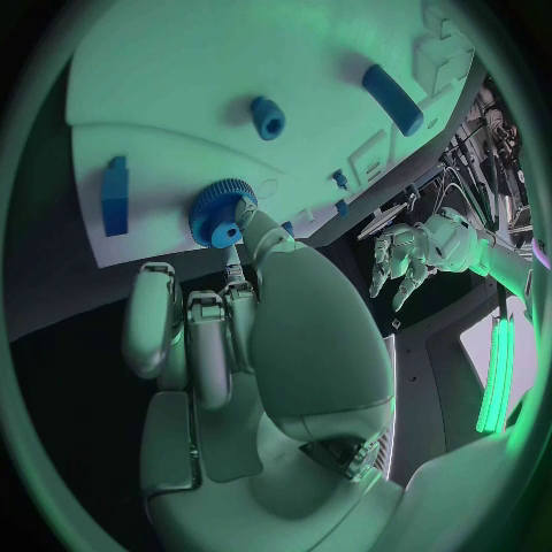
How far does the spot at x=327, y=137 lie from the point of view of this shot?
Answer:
Around 10.3 centimetres
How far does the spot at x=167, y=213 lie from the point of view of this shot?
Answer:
Around 9.1 centimetres
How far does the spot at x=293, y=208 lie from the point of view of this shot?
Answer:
Around 19.3 centimetres
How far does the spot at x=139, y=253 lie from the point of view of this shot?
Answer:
Around 10.4 centimetres
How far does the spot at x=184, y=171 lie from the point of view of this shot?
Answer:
Around 7.4 centimetres
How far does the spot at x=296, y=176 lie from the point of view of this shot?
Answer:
Around 13.4 centimetres
